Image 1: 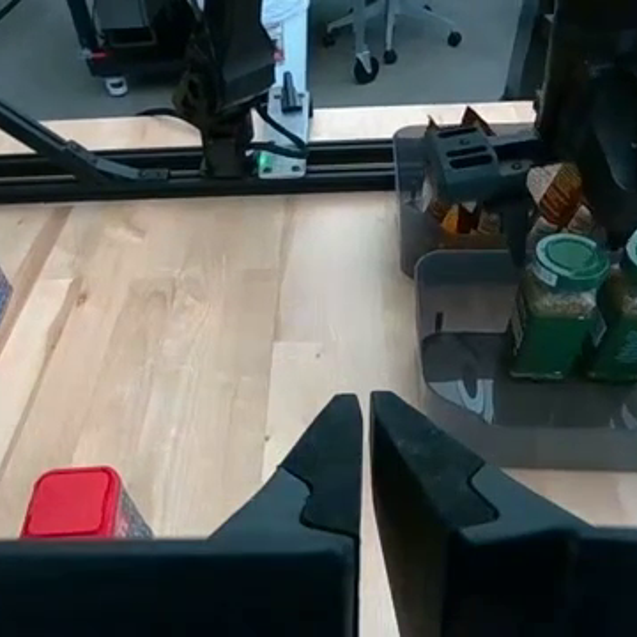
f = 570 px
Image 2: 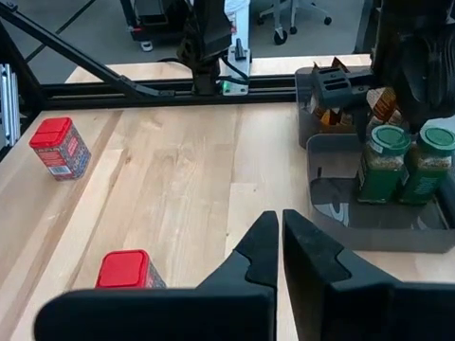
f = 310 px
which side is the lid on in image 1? right
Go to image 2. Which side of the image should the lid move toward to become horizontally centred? left
